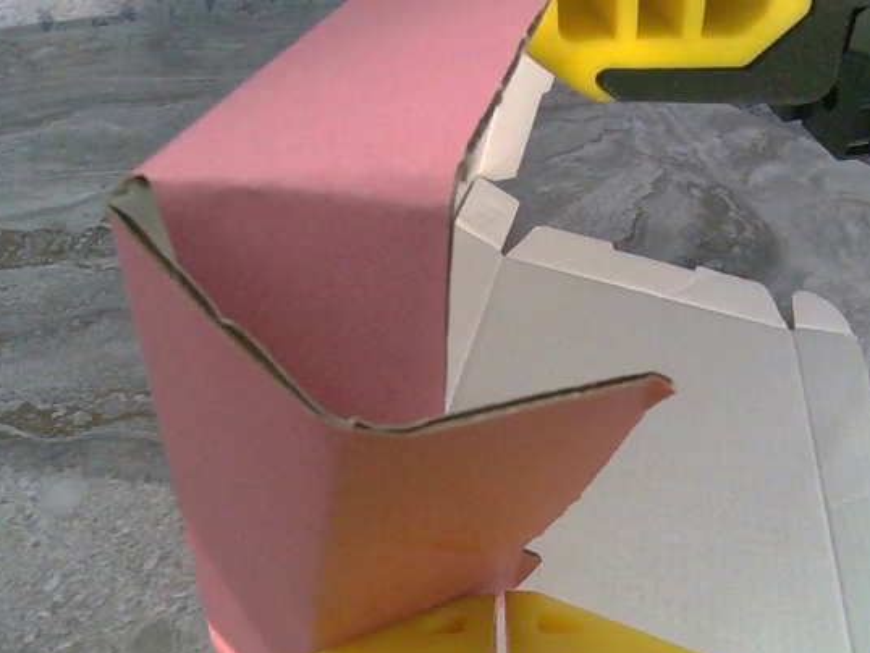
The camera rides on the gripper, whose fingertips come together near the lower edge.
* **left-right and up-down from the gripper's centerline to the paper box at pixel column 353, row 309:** left: 1.2 centimeters, up: 5.5 centimeters
